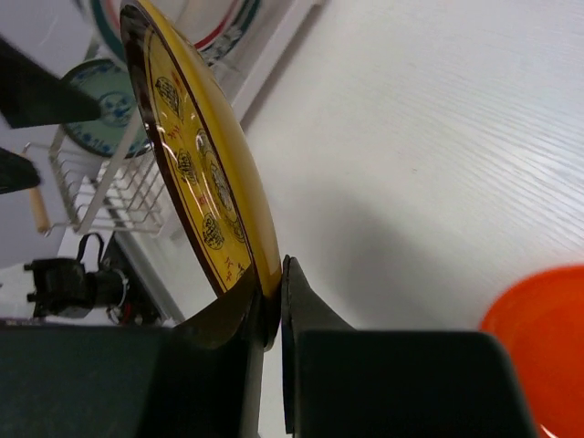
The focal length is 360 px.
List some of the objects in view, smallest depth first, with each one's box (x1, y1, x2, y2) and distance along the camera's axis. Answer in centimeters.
- red plate: [481, 266, 584, 438], 25.0 cm
- white dish rack: [26, 0, 320, 237], 65.7 cm

